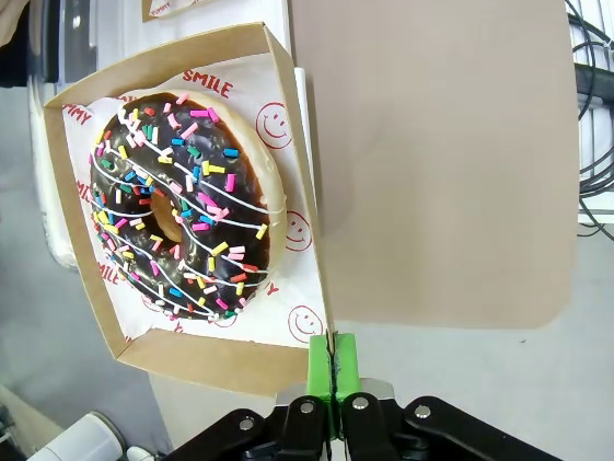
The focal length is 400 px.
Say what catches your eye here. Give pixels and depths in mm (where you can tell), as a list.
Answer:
- sprinkled chocolate donut (208, 168): 138 mm
- cardboard box (215, 368)
- paper liner (277, 125)

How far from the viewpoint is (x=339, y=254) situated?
1.335ft

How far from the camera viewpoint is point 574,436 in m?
1.165

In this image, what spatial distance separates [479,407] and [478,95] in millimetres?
1353

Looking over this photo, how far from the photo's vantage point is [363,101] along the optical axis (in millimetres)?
361

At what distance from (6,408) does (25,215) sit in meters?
3.516

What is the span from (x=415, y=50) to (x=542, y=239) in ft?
0.698

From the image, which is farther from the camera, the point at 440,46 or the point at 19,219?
the point at 19,219

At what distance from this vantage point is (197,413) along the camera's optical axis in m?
1.918

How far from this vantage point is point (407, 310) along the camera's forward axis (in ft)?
1.296

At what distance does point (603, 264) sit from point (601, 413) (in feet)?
2.064

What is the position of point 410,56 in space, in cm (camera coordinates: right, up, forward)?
(9.5, 16.2, 33.4)

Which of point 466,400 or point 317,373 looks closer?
point 317,373

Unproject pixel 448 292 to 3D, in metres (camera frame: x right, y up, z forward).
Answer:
(0.141, -0.062, 0.375)

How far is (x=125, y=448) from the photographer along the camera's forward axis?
7.970 ft

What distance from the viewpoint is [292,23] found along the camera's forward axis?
36.5 centimetres

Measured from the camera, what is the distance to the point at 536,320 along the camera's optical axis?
34.5 cm
